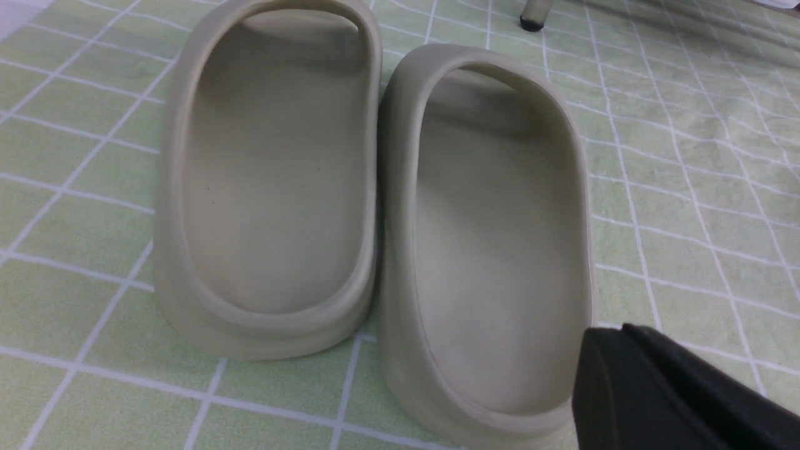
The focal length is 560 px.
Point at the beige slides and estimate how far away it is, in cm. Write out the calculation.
Location: (368, 205)
Edges: (160, 176), (375, 181)
Apparent span = √((375 - 160)² + (181 - 176)²) = 215 px
True span ≈ 8.8 cm
Distance = focal length · true span / apparent span = 560 · 8.8 / 215 = 22.9 cm
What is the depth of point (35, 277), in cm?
22.1
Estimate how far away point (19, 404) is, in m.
0.188
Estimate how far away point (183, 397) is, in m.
0.203
